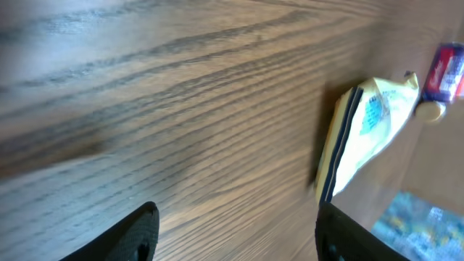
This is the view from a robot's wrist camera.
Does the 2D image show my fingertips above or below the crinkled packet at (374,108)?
below
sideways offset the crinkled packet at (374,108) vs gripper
right: 6 inches
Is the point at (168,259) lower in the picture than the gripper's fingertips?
yes
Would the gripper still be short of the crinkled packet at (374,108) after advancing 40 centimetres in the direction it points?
no
